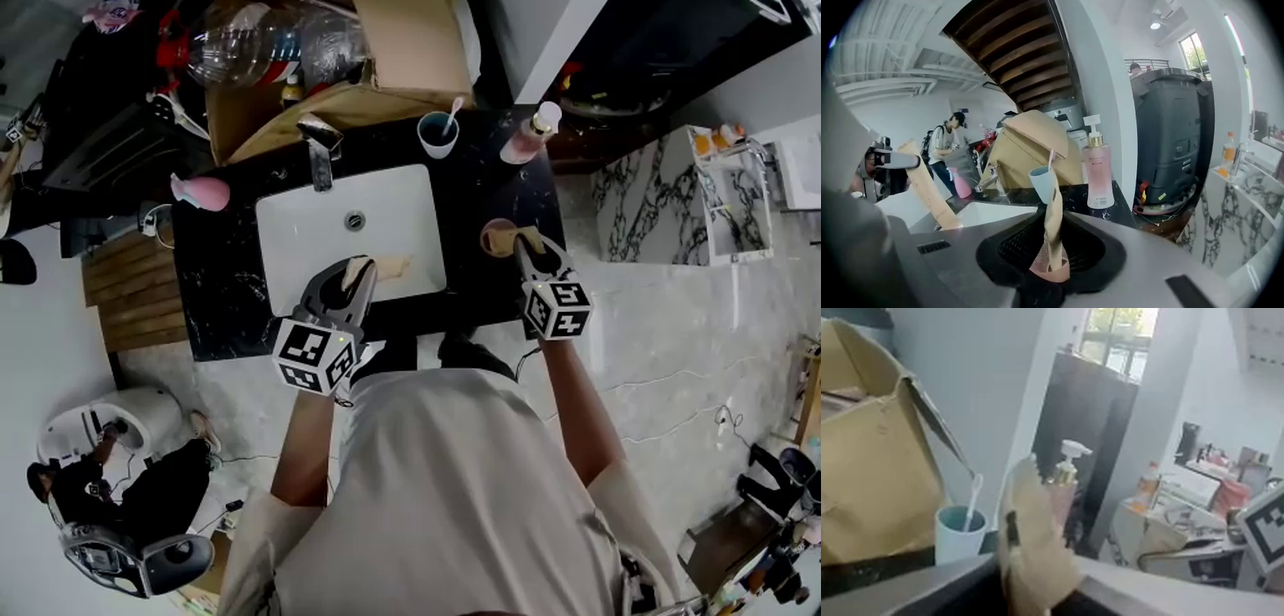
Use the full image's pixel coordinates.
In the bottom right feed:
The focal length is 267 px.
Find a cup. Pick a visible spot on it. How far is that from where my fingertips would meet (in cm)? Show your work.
Where the fingertips would meet: pixel (1038, 548), depth ≈ 11.0 cm
Cup: pixel (959, 538), depth ≈ 37.0 cm
Ahead = object depth - fingertip depth = 37.0 - 11.0 = 26.0 cm
Right of the fingertips ≈ -9.7 cm
Down from the fingertips ≈ 11.3 cm
Straight-line distance = √(ahead² + right² + down²) = √(26.0² + (-9.7)² + 11.3²) = 30.0 cm
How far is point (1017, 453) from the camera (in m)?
0.878
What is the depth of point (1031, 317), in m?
0.812
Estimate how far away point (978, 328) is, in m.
1.011
